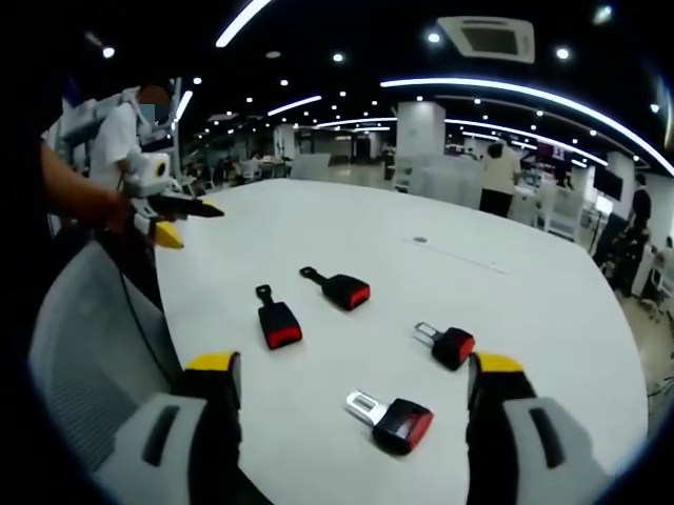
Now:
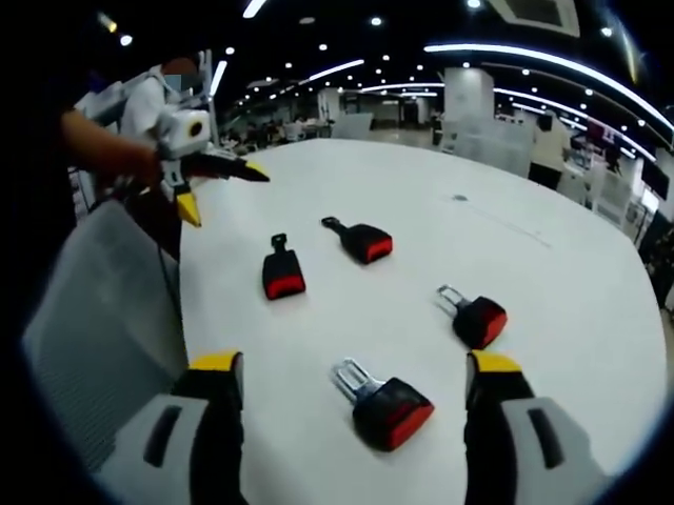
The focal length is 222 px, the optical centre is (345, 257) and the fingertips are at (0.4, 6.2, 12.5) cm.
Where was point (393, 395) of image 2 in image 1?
[400, 411]
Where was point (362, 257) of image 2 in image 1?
[346, 304]
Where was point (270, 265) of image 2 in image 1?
[265, 318]
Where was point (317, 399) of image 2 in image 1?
[334, 424]
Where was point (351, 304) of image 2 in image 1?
[344, 346]
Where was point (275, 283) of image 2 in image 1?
[275, 334]
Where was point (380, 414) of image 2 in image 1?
[393, 426]
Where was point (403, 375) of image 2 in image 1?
[404, 395]
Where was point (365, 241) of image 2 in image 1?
[348, 291]
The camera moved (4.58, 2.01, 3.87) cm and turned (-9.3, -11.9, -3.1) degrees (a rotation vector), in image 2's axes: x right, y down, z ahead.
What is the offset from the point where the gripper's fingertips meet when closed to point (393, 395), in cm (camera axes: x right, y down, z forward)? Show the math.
In image 1: (400, 411)
Lens distortion: too large to triangulate
Depth by eye ≈ 13.5 cm
Right of the camera ≈ 3.5 cm
Down from the camera ≈ 9.9 cm
From the fingertips = (right, down, depth) - fingertips = (3.5, 9.9, 13.5) - (0.4, 6.2, 12.5) = (3.1, 3.7, 1.0) cm
Between the fingers? no
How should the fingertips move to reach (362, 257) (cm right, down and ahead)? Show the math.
In image 1: (346, 304)
Lens distortion: small
Without the rotation = (346, 304) rotated by (9.3, 11.9, 3.1) degrees = (391, 269)
Disparity in x = 391 - 362 = 29 px
Pixels from centre = 391 - 345 = 46 px
Depth = (focal length · move right - pixels from centre · move ahead) / disparity = (222 · 4.58 - 46 · 3.87) / 29 = (1016.76 - 178.02) / 29 = 838.74 / 29 = 28.9 cm
Right of the camera = (x - centre x) · depth / focal length = (362 - 345) · 28.9 / 222 = 2.2 cm
Down from the camera = (y - centre y) · depth / focal length = (257 - 257) · 28.9 / 222 = 0.0 cm
From the fingertips = (right, down, depth) - fingertips = (2.2, 0.0, 28.9) - (0.4, 6.2, 12.5) = (1.8, -6.2, 16.4) cm
Between the fingers? no
